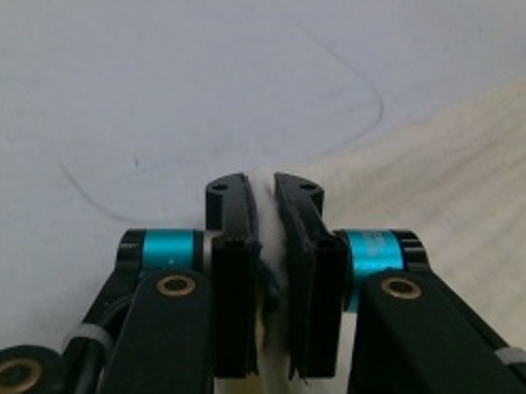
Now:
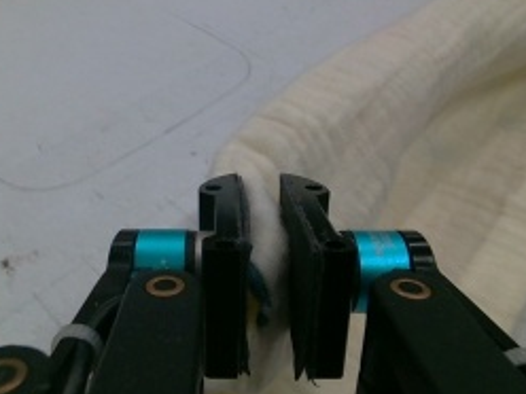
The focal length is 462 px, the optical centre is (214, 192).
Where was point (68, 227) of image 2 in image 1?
hidden
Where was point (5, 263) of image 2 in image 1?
hidden
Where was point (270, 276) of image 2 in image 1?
moved
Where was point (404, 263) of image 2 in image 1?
on the gripper
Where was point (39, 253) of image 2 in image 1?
hidden
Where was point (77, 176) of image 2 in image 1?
[181, 212]
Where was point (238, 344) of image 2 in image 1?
on the gripper
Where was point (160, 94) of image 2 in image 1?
[278, 119]
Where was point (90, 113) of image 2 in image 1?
[197, 127]
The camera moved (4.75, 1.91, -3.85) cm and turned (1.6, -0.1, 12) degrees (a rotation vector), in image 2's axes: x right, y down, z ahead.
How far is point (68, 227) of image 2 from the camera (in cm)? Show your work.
Match in image 1: hidden, so can't triangulate
Estimated depth ~ 17.1 cm
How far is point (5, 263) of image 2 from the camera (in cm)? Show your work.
Match in image 1: hidden, so can't triangulate
Estimated depth ~ 15.8 cm
